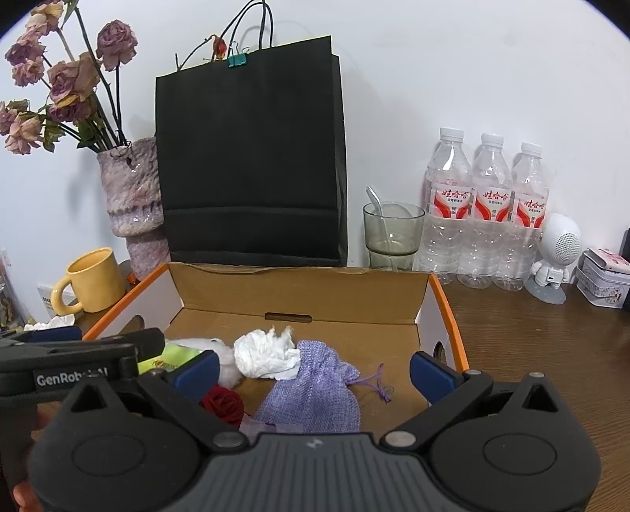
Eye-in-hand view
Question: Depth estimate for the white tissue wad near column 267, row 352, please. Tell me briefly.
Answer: Roughly 252 millimeters from the viewpoint.

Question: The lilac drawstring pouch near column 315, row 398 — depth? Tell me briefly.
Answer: Looks like 226 millimeters.

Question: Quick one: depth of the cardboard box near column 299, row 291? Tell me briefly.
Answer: It's about 337 millimeters away.

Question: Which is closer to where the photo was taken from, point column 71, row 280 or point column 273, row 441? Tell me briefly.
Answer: The closer one is point column 273, row 441.

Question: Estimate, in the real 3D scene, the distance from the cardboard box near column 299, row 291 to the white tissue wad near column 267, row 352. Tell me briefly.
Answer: Best guess: 102 millimeters.

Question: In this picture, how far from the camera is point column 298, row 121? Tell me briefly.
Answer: I'd estimate 285 millimeters.

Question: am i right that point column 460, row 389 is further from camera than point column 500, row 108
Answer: No.

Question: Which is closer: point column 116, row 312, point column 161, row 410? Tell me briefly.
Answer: I'd say point column 161, row 410.

